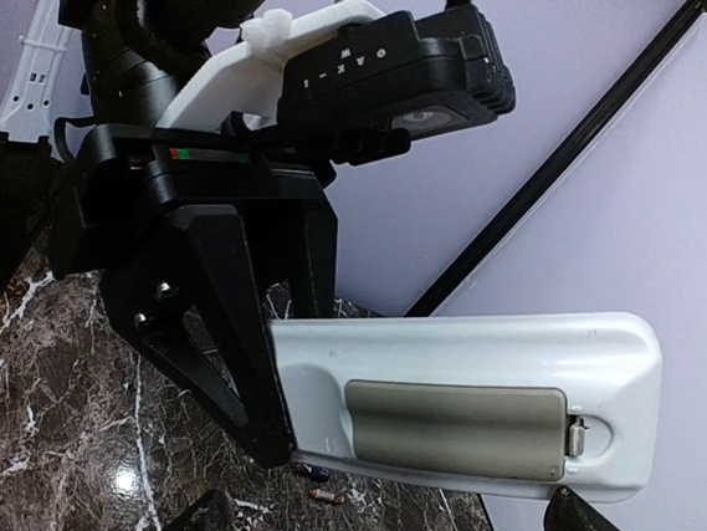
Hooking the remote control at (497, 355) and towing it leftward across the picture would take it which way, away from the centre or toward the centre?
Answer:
toward the centre
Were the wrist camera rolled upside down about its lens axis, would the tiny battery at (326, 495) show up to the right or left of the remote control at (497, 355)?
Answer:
right
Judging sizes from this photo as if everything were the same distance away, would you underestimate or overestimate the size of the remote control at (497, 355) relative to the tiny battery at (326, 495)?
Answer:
overestimate
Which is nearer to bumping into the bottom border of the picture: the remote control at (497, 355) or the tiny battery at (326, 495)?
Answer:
the tiny battery
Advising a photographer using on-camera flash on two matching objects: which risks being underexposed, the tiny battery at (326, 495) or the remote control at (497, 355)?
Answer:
the tiny battery
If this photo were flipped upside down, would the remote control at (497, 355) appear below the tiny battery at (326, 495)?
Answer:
yes
